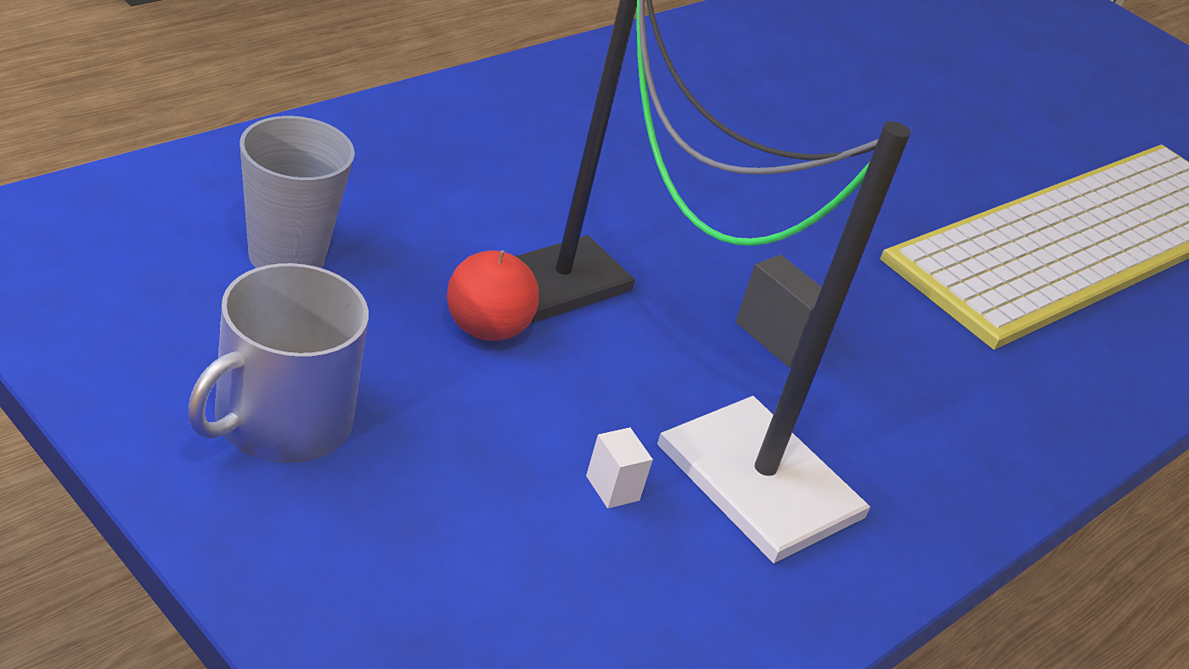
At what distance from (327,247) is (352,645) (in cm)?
35.2

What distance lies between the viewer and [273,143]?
1.12 metres

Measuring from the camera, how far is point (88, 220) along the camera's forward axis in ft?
3.72

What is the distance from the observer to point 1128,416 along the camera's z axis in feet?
3.98

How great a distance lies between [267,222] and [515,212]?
23.5 cm

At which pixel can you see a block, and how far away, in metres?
[619,467], 0.993 metres

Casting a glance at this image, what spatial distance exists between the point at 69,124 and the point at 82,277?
1296 millimetres

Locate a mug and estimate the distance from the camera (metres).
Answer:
(279,385), 0.945 metres

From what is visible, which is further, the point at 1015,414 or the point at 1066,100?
the point at 1066,100

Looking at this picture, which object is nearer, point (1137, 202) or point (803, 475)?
point (803, 475)

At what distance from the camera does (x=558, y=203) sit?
4.191 feet

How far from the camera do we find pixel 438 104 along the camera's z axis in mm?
1357

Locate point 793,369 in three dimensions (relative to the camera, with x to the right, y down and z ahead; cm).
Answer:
(13.0, 2.3, 99.6)

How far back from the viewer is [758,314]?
1178 millimetres

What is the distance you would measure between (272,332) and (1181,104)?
1099 mm

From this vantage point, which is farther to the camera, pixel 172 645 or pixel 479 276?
pixel 172 645

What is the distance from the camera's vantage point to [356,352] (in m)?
0.96

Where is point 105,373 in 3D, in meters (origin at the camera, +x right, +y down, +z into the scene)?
(-0.325, 0.026, 1.017)

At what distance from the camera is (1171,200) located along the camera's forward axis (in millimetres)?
1462
